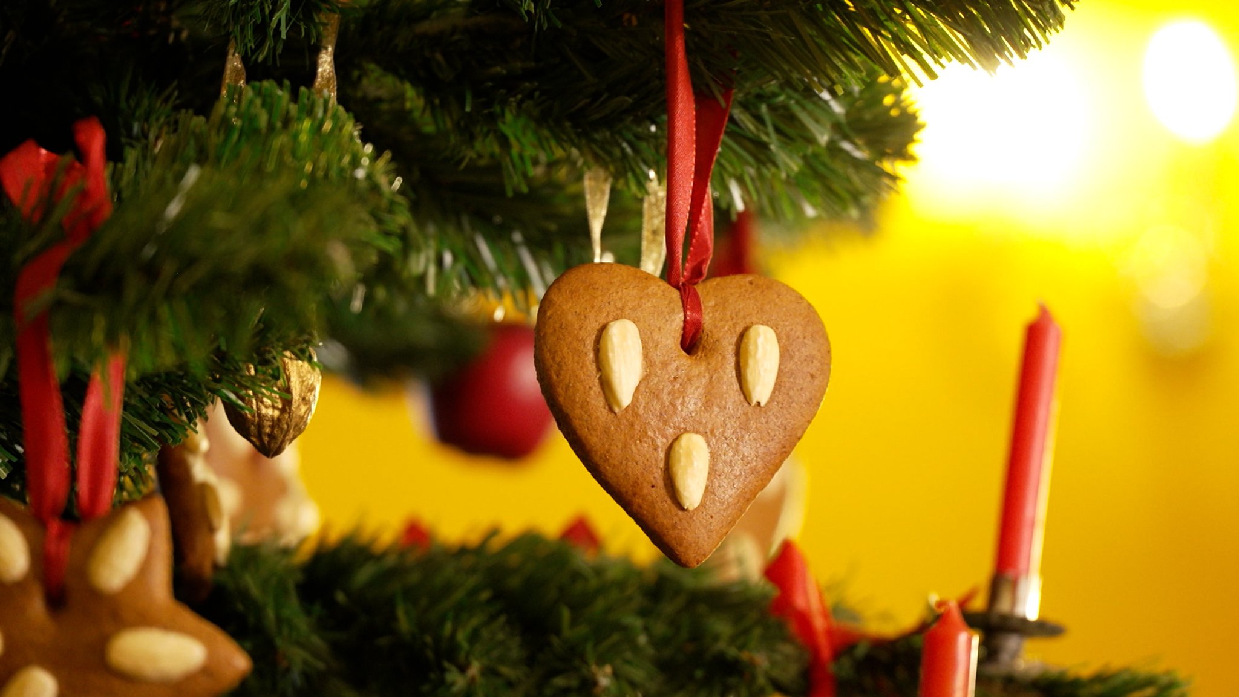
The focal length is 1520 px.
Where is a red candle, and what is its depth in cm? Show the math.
Position in the image: (1029, 452)
Endpoints: (1015, 576), (1045, 306)
Size in the image = √((1045 − 1015)² + (576 − 306)²) = 272 px
Actual size ≈ 8.9 cm
Distance = focal length × actual size / size in the image = 1520 × 8.9 / 272 = 49.7 cm
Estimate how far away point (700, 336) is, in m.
0.41
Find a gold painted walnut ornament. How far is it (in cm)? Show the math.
Position in the image: (279, 407)
Endpoints: (249, 441), (315, 368)
Size in the image = √((315 − 249)² + (441 − 368)²) = 98 px
Actual size ≈ 2.6 cm
Distance = focal length × actual size / size in the image = 1520 × 2.6 / 98 = 40.3 cm
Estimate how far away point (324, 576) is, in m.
0.53
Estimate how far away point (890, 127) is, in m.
0.49
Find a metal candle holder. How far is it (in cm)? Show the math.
Position in the image: (1010, 623)
Endpoints: (995, 674), (1026, 575)
Size in the image = √((1026 − 995)² + (674 − 575)²) = 104 px
Actual size ≈ 3.4 cm
Distance = focal length × actual size / size in the image = 1520 × 3.4 / 104 = 49.7 cm
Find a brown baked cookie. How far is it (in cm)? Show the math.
Position in the image: (678, 395)
Endpoints: (542, 301), (782, 462)
Size in the image = √((782 − 542)² + (462 − 301)²) = 289 px
Actual size ≈ 7.7 cm
Distance = focal length × actual size / size in the image = 1520 × 7.7 / 289 = 40.5 cm
